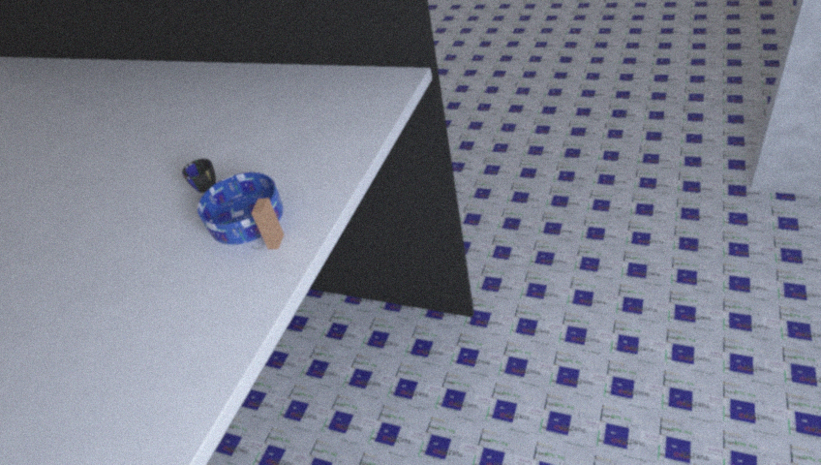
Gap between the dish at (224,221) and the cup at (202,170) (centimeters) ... 5.1cm
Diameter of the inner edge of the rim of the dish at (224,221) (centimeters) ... 13.4cm
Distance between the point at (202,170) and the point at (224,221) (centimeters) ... 15.9cm
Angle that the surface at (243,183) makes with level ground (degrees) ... 88°
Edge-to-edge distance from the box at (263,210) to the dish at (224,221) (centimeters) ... 1.3cm
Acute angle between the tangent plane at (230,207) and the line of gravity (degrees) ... 90°
